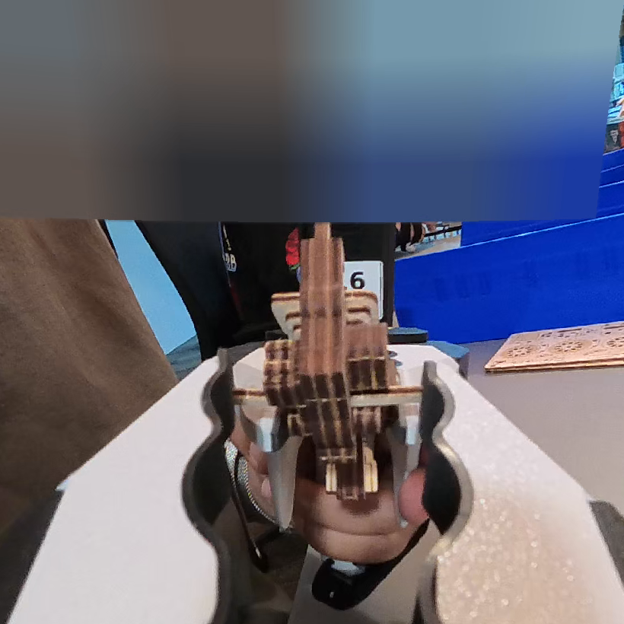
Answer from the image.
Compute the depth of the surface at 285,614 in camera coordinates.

31.6 cm

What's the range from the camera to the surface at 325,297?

13.0 cm

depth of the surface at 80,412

26.2 cm

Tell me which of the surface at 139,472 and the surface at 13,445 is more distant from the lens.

the surface at 13,445

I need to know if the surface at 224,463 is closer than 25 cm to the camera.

yes

